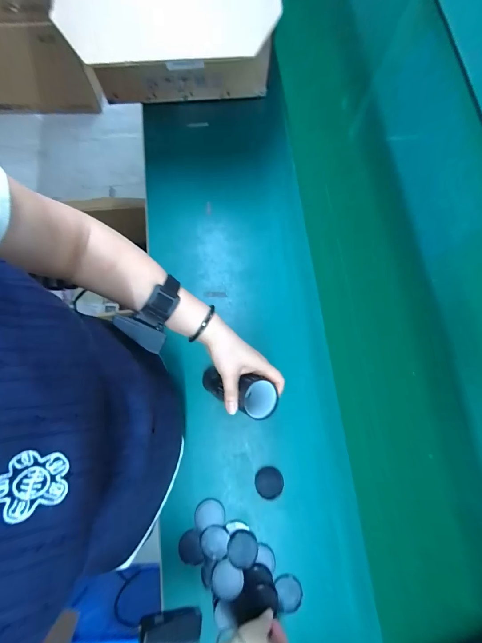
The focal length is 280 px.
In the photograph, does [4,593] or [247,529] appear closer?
[4,593]

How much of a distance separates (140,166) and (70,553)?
186.0cm

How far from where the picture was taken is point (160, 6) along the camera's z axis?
0.53 meters

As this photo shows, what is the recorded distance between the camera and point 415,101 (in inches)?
49.84

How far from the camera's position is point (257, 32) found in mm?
605

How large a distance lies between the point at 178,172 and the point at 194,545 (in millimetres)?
789

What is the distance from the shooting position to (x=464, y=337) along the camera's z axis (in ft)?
1.99

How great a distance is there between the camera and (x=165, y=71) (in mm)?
624

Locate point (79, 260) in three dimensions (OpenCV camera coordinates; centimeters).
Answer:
(-17.1, -6.5, 30.0)

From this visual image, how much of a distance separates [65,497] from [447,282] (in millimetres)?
776

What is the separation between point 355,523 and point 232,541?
24.0 cm

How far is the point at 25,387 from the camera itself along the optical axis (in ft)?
0.52

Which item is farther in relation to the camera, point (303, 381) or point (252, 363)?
point (303, 381)

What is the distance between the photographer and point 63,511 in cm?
16.7

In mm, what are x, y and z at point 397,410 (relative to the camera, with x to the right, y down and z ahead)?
(344, 195, 621)

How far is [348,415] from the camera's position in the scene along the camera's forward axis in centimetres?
64.8

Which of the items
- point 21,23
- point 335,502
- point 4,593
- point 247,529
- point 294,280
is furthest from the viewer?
point 21,23

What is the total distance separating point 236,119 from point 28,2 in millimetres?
1206

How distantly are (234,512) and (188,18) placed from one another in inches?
37.10

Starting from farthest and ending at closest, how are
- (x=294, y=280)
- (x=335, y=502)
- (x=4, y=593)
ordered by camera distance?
1. (x=294, y=280)
2. (x=335, y=502)
3. (x=4, y=593)

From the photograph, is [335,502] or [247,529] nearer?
[247,529]

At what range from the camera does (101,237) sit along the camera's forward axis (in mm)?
319

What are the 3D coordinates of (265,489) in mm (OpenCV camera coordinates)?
(42, 293, 494)
